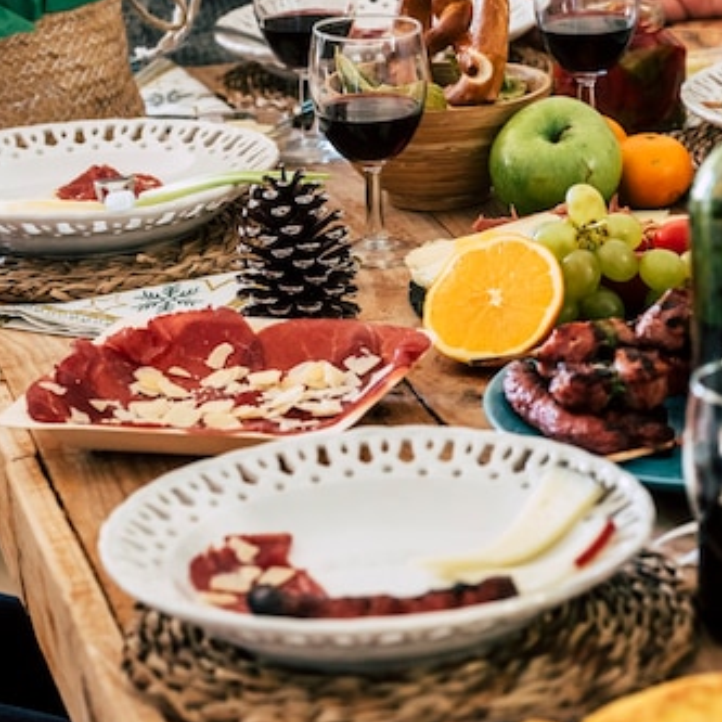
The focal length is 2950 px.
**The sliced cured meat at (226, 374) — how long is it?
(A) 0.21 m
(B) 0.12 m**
A

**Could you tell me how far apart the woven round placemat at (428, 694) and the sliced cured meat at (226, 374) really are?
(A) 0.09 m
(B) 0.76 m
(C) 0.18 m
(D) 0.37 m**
D

